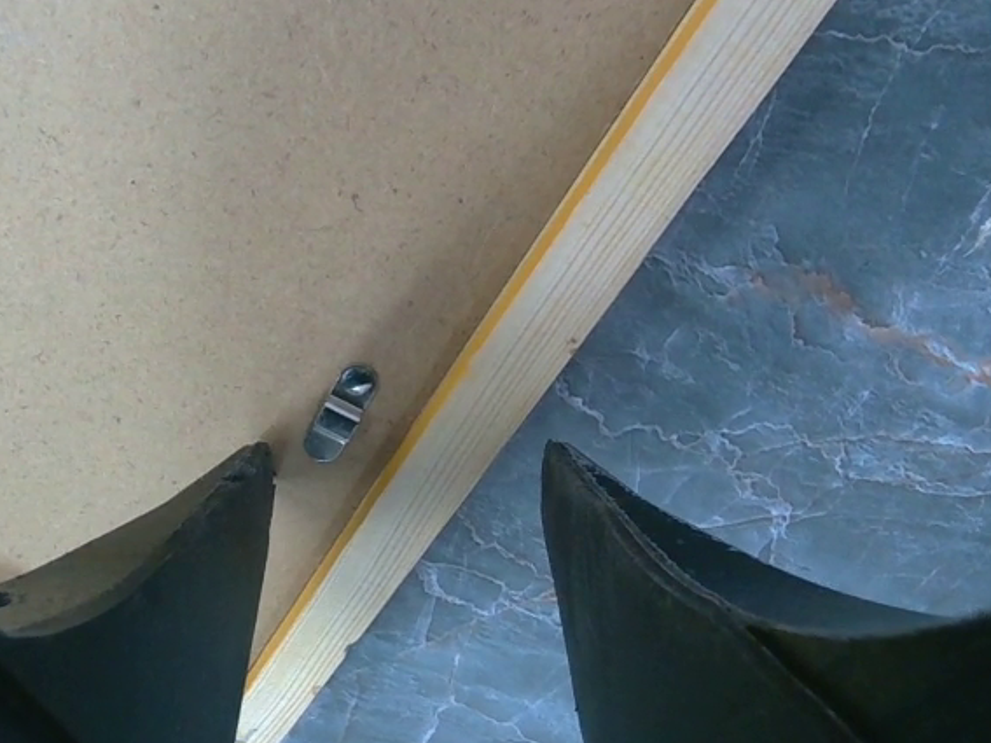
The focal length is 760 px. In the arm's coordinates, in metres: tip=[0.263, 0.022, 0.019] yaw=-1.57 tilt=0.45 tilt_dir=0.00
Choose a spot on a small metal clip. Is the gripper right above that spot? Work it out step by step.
Small metal clip: pixel (331, 432)
Spot straight below the gripper: (406, 456)
Offset right in the picture ≈ -0.016 m
Offset up in the picture ≈ 0.002 m
Picture right, in the arm's axes = (cos(yaw), sin(yaw)) = (cos(-1.57), sin(-1.57)) = (0.001, -1.000)
Picture up, in the arm's axes = (-sin(yaw), cos(yaw)) = (1.000, 0.001)
Move = offset right · picture right + offset up · picture up = -0.016 · (0.001, -1.000) + 0.002 · (1.000, 0.001) = (0.002, 0.016) m
New position = tip + move = (0.263, 0.022) + (0.002, 0.016) = (0.265, 0.038) m
Distance to move = √(0.002² + 0.016²) = 0.016 m
Lined up (within 0.02 m)? 0.016 < 0.02, so yes
